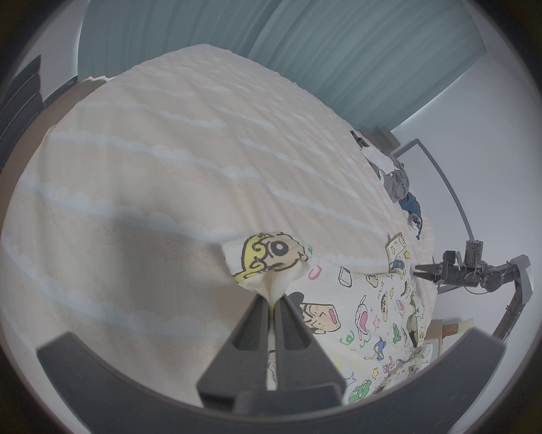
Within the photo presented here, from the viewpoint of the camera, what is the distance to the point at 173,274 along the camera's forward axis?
0.093 m

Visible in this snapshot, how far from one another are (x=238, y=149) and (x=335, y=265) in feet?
0.627

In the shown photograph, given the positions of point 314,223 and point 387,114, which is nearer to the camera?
point 314,223

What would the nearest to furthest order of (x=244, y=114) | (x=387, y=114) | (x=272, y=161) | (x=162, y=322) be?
(x=162, y=322) < (x=272, y=161) < (x=244, y=114) < (x=387, y=114)

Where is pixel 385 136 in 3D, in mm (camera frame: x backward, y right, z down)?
(-1347, 1389, -970)

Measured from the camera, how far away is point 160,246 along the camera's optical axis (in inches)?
3.81

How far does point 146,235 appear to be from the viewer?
9.4cm

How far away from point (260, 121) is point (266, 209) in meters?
0.194

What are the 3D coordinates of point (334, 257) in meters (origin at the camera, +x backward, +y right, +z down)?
(-0.187, 0.088, 0.056)

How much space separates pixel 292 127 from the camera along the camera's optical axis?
0.986 ft

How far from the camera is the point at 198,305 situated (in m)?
0.093

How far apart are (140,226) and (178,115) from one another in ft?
0.534

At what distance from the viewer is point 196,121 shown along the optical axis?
0.168m

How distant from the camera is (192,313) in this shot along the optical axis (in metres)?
0.088

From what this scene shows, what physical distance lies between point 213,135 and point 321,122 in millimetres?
477

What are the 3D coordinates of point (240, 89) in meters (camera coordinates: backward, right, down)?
(-0.280, -0.073, -0.307)

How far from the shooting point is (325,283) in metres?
0.142

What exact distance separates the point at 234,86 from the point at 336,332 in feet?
1.613

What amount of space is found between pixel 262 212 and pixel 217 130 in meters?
0.134

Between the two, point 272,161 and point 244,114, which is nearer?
point 272,161

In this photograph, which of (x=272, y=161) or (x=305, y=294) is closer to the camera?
(x=305, y=294)

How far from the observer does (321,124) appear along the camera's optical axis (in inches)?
18.19

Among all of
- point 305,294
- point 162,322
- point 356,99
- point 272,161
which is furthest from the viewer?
point 356,99
